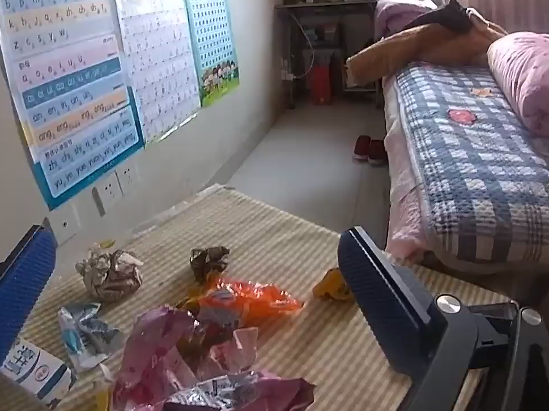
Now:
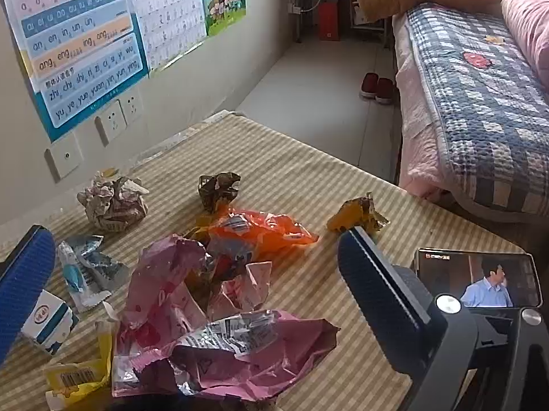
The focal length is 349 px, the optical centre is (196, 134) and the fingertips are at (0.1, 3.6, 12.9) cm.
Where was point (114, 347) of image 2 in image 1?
[110, 403]
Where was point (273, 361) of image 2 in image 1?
out of view
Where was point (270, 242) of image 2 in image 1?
[257, 310]
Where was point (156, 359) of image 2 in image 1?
out of view
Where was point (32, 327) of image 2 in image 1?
[32, 383]
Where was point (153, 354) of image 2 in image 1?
[146, 409]
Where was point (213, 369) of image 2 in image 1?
out of view
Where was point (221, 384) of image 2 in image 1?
out of view
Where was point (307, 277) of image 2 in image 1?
[293, 340]
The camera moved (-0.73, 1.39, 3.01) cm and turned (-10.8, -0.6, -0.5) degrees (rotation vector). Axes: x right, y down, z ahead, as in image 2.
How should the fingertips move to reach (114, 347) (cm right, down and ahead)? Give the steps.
In image 1: (110, 403)
Lens distortion: too large to triangulate
Estimated depth ≈ 23.2 cm
Right of the camera ≈ -6.5 cm
Down from the camera ≈ 16.9 cm
From the fingertips = (right, down, depth) − fingertips = (-6.5, 16.9, 23.2) − (0.1, 3.6, 12.9) = (-6.6, 13.3, 10.3) cm
Between the fingers? no
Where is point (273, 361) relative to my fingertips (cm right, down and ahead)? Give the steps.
In image 1: out of view, so can't triangulate
Estimated depth ≈ 18.9 cm
Right of the camera ≈ 5.0 cm
Down from the camera ≈ 14.9 cm
From the fingertips = (right, down, depth) − fingertips = (5.0, 14.9, 18.9) − (0.1, 3.6, 12.9) = (4.9, 11.3, 6.0) cm
Between the fingers? no
